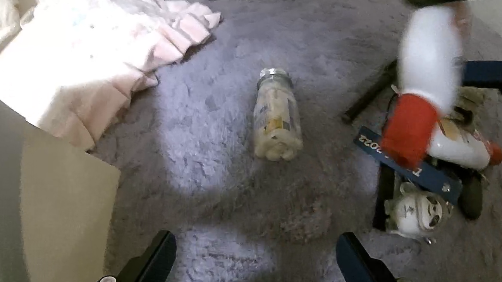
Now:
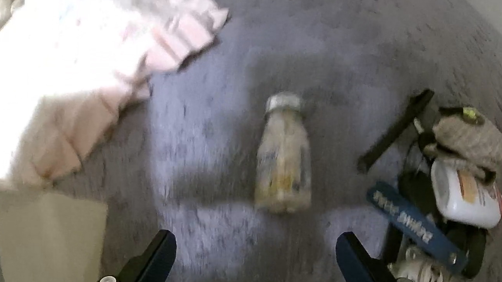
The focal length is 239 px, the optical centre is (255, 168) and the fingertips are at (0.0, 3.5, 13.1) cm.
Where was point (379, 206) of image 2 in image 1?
[366, 146]
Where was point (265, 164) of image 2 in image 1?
[260, 117]
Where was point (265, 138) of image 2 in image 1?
[258, 101]
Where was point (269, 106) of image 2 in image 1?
[260, 76]
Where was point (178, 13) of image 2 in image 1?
[179, 16]
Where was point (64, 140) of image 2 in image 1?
[80, 123]
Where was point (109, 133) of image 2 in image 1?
[121, 115]
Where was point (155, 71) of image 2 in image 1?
[162, 63]
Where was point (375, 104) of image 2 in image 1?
[353, 73]
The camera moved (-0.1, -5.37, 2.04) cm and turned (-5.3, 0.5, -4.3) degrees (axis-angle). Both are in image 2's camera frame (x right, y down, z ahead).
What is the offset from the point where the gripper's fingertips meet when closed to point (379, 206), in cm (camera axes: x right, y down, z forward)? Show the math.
Match in image 1: (366, 146)
Lens distortion: large, but it has little effect on this depth
Without the rotation = (366, 146) rotated by (5.3, -0.5, 4.3) degrees = (367, 132)
Parallax in y = 132 − 206 = -74 px
Pixels from centre = 132 − 168 = -36 px
Depth = (focal length × move down − pixels from centre × move ahead) ÷ parallax = (239 × (-5.37) − (-36) × 2.04) ÷ (-74) = (-1283.43 − (-73.44)) ÷ (-74) = -1209.99 ÷ (-74) = 16.4 cm
Right of the camera ≈ 9.5 cm
Down from the camera ≈ 2.9 cm
From the fingertips = (right, down, depth) − fingertips = (9.5, 2.9, 16.4) − (0.0, 3.5, 13.1) = (9.5, -0.6, 3.3) cm
Is that point where the fingertips would close? no
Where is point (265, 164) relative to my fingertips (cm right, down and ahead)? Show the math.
Match in image 1: (260, 117)
Lens distortion: small
Without the rotation = (260, 117) rotated by (5.3, -0.5, 4.3) degrees = (263, 94)
Parallax in y = 94 − 164 = -70 px
Pixels from centre = 94 − 168 = -74 px
Depth = (focal length × move down − pixels from centre × move ahead) ÷ parallax = (239 × (-5.37) − (-74) × 2.04) ÷ (-70) = (-1283.43 − (-150.96)) ÷ (-70) = -1132.47 ÷ (-70) = 16.2 cm
Right of the camera = (x − centre x) × depth ÷ focal length = (265 − 255) × 16.2 ÷ 239 = 0.7 cm
Down from the camera = (y − centre y) × depth ÷ focal length = (164 − 168) × 16.2 ÷ 239 = -0.3 cm
From the fingertips = (right, down, depth) − fingertips = (0.7, -0.3, 16.2) − (0.0, 3.5, 13.1) = (0.7, -3.8, 3.1) cm
Is that point where the fingertips would close? no
